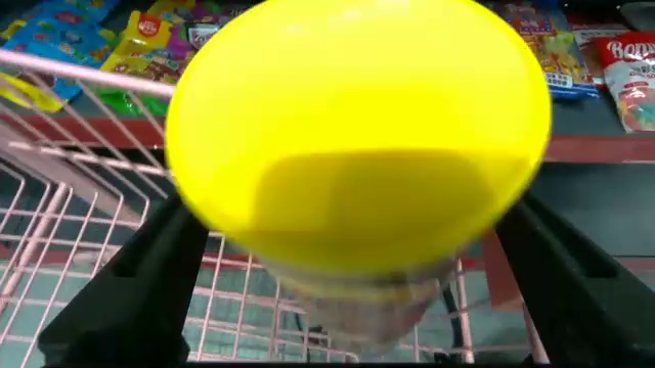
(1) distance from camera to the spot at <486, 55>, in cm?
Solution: It's 6.4 centimeters away.
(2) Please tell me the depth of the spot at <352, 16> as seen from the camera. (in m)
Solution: Its depth is about 0.069 meters.
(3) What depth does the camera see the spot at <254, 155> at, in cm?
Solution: I'd say 6.0 centimeters.
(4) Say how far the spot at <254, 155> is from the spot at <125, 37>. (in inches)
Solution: Estimated: 21.1 inches.
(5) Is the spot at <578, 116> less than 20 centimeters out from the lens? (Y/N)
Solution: N
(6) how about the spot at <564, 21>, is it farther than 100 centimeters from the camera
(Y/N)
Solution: N
